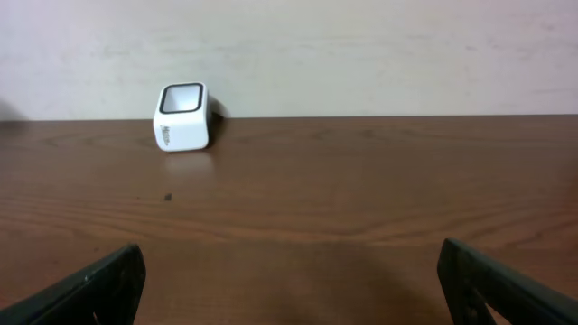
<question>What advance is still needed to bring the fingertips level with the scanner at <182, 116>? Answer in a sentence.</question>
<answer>For the fingertips to be even with the scanner at <182, 116>, the arm must advance 39.4 centimeters.</answer>
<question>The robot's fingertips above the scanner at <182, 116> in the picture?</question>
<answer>No.</answer>
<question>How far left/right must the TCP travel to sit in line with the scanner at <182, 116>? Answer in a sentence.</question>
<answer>The lateral move that lines the hand up with the scanner at <182, 116> is 17.2 centimeters left.</answer>
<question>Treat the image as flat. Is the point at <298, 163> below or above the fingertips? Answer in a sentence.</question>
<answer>In the image, the point at <298, 163> is above the fingertips.</answer>
